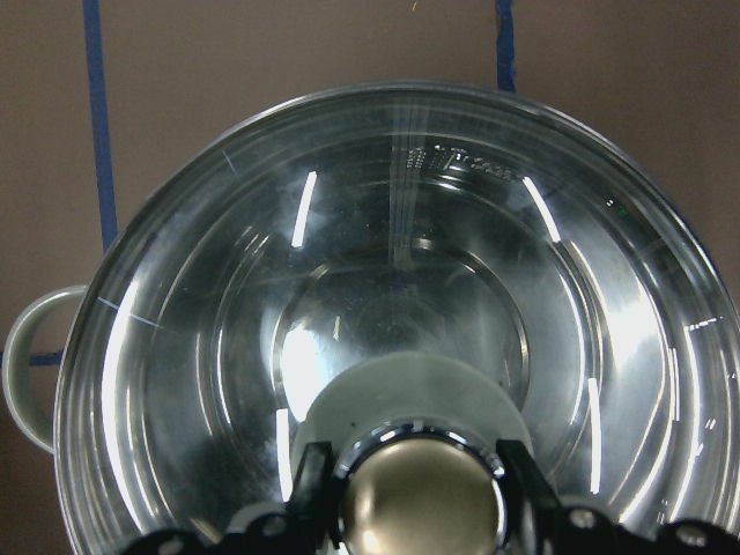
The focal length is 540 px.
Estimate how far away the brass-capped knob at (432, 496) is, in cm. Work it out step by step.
Physical size ≈ 3.7 cm
Endpoints: (346, 496), (501, 496)
Size in the image = 501 − 346 = 155 px
Distance from the camera = focal length × physical size / size in the image = 540 × 3.7 / 155 = 12.9 cm
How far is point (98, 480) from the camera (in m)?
0.20
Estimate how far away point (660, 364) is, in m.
0.20
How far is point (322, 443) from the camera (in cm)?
15.0
